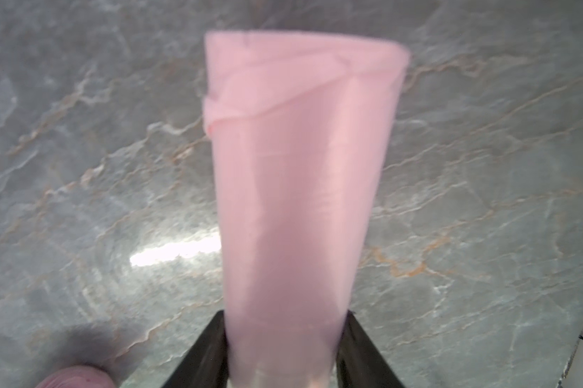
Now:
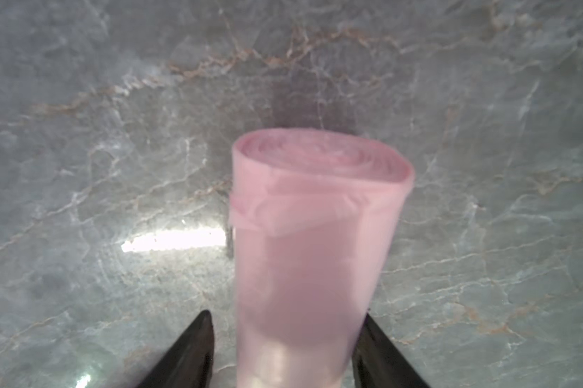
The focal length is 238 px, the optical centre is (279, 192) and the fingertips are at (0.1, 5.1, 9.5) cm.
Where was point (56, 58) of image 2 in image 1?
out of view
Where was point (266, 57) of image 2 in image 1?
out of view
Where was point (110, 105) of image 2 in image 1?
out of view
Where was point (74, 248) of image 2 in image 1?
out of view
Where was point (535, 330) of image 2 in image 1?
[459, 267]
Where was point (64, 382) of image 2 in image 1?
out of view
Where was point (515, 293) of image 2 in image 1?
[419, 223]
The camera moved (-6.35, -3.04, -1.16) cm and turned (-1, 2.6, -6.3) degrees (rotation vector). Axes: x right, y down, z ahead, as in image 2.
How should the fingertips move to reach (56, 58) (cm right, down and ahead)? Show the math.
Match in image 1: out of view, so can't triangulate
Depth by eye ≈ 7.5 cm
Right of the camera ≈ -7.1 cm
Down from the camera ≈ -4.0 cm
Offset = (right, down, depth) − fingertips = (-7.1, -4.0, 7.5) − (0.1, 5.1, 9.5) = (-7.2, -9.1, -2.0) cm
Is that point where the fingertips would close? no
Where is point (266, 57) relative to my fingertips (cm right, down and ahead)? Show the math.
Match in image 1: out of view, so can't triangulate
Depth by eye ≈ 7.6 cm
Right of the camera ≈ -0.4 cm
Down from the camera ≈ -4.0 cm
Offset = (right, down, depth) − fingertips = (-0.4, -4.0, 7.6) − (0.1, 5.1, 9.5) = (-0.5, -9.1, -1.9) cm
Is that point where the fingertips would close? no
